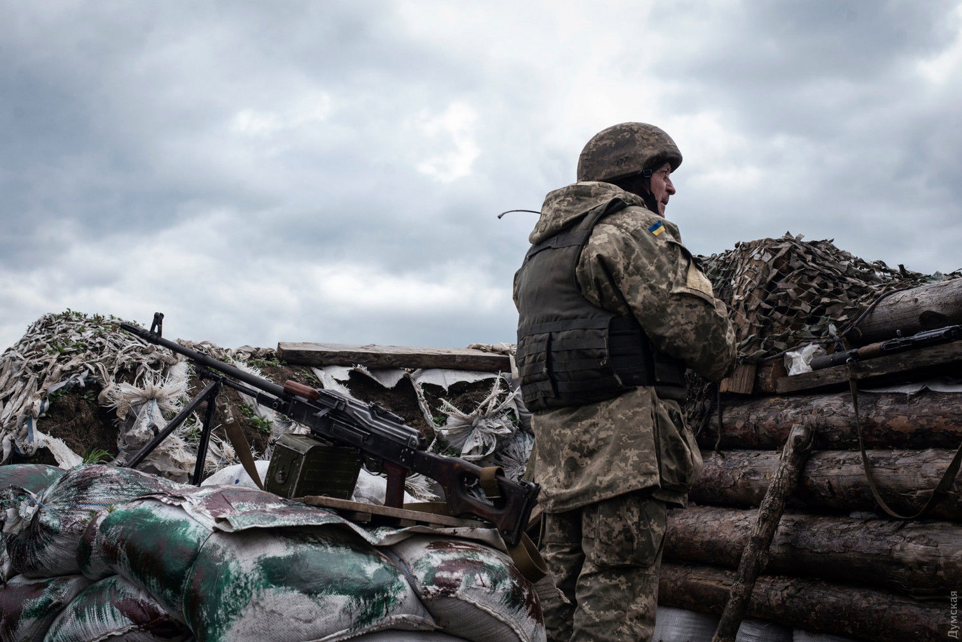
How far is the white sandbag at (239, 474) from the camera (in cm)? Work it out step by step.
Opposite edges: (205, 479), (265, 478)
Real size ≈ 31.7 cm
Apparent size = √((265 - 205)² + (479 - 478)²) = 60 px
Focal length ≈ 760 px
Distance from the camera = focal length × real size / apparent size = 760 × 31.7 / 60 = 401.5 cm
